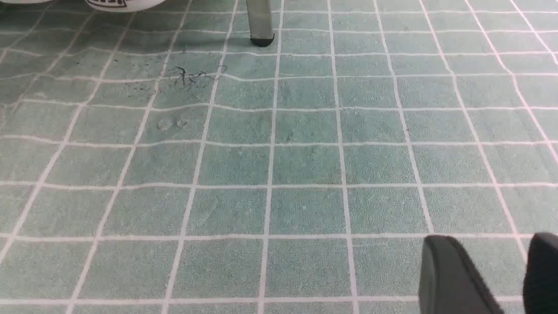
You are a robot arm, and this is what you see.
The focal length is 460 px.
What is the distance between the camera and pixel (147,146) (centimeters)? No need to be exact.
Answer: 32 centimeters
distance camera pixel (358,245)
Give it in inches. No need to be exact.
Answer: 10 inches
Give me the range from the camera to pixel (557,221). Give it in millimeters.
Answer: 260 millimeters
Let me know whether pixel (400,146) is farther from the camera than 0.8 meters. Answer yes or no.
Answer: No
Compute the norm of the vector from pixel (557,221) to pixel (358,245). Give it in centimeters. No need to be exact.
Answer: 12 centimeters
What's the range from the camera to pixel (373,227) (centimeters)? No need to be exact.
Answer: 26 centimeters
